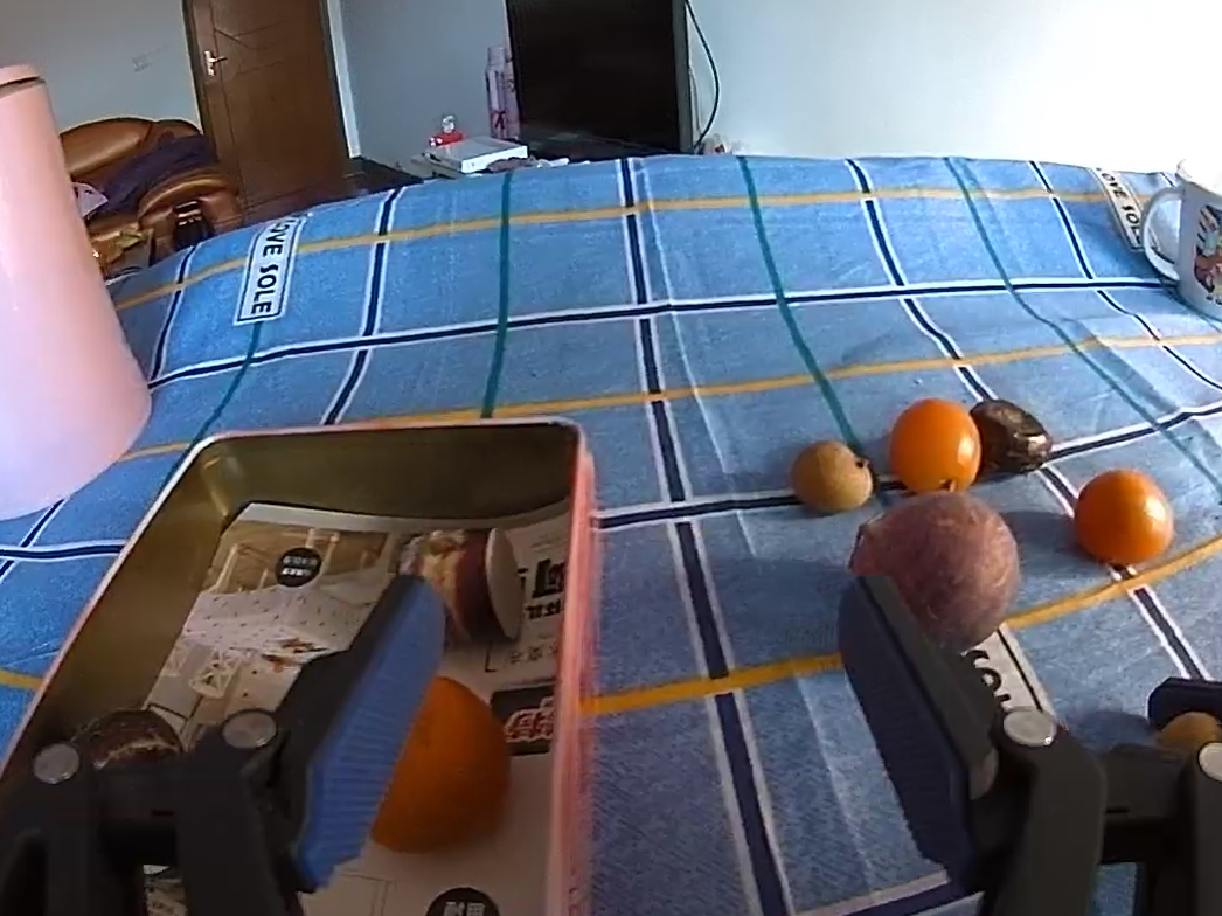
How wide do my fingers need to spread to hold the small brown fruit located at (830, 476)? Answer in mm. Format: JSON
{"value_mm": 30}
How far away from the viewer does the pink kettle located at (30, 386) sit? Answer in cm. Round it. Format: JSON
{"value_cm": 26}
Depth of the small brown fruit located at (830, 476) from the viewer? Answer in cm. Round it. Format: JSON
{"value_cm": 25}
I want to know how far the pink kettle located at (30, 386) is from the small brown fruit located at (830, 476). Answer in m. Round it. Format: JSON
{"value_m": 0.37}
